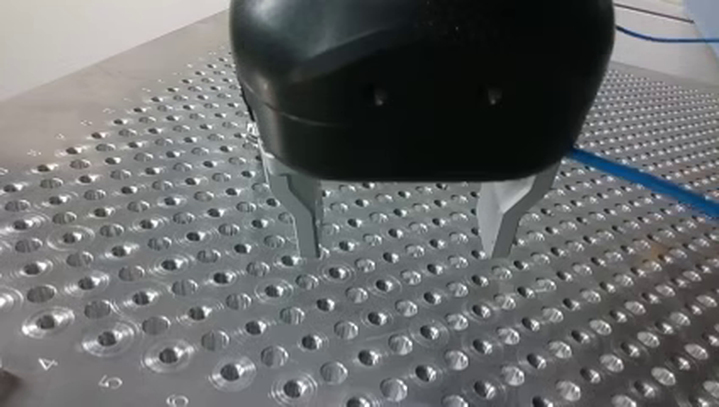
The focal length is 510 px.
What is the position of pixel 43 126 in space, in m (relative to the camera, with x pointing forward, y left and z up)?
(0.265, 0.165, 0.048)

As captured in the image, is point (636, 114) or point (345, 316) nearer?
point (345, 316)

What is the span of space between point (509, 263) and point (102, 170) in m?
0.195

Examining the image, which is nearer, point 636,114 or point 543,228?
point 543,228

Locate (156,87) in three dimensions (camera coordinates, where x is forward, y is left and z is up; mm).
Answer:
(334, 135, 85)

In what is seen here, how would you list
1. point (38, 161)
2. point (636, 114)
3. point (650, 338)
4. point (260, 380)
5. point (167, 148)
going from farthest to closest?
point (636, 114), point (167, 148), point (38, 161), point (650, 338), point (260, 380)

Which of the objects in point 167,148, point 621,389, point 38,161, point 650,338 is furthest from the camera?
point 167,148

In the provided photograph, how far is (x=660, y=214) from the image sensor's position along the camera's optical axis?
1.035 feet

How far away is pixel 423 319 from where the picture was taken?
197 mm

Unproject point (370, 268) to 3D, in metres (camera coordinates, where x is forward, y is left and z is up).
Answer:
(0.222, -0.002, -0.021)

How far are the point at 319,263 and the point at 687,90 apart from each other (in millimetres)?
607

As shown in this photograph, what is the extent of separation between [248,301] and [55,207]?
0.309ft

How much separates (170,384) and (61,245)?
8.0 centimetres

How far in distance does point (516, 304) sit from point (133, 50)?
0.330 metres

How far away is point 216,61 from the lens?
395 mm

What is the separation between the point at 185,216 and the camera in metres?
0.225

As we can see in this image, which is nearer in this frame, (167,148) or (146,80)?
(167,148)

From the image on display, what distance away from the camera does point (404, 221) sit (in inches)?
10.01

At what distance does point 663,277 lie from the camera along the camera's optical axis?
0.839ft

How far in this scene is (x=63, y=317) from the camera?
0.543 ft

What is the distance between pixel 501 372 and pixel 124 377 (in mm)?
123

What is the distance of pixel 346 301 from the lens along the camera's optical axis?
198 mm

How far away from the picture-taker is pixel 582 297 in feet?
0.753
